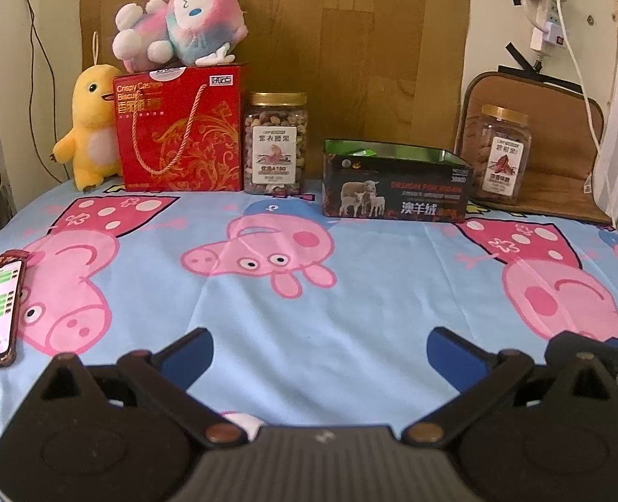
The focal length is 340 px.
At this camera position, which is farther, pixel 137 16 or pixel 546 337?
pixel 137 16

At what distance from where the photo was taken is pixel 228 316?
0.271 m

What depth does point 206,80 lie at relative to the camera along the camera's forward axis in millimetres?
424

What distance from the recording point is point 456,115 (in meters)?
0.564

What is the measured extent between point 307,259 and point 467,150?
427mm

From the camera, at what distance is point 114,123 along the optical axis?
1.530 ft

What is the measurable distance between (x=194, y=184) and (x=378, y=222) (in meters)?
0.290

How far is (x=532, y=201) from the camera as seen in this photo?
0.534 meters

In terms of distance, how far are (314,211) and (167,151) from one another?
0.810ft

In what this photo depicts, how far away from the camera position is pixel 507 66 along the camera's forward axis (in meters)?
0.499

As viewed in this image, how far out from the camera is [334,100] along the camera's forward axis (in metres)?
0.565

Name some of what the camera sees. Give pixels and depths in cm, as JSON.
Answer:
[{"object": "mixed-nut jar", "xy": [276, 143], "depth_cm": 46.7}, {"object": "pink-and-blue plush toy", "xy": [179, 26], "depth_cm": 39.3}, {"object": "blue cartoon-pig tablecloth", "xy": [362, 285], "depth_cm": 31.7}, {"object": "brown mat", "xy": [559, 166], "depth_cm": 57.3}, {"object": "dark open tin", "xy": [396, 182], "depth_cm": 41.9}, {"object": "yellow plush duck", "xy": [90, 129], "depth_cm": 45.9}]

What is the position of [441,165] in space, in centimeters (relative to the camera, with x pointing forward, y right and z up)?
(40.8, 17.1, 11.1)

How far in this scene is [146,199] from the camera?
475 mm

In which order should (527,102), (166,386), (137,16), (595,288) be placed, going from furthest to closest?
(527,102) > (137,16) > (595,288) > (166,386)

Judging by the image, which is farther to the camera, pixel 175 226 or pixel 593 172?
pixel 593 172

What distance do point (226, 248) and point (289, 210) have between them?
12.0cm

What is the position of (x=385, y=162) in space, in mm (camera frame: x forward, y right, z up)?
(408, 94, 110)
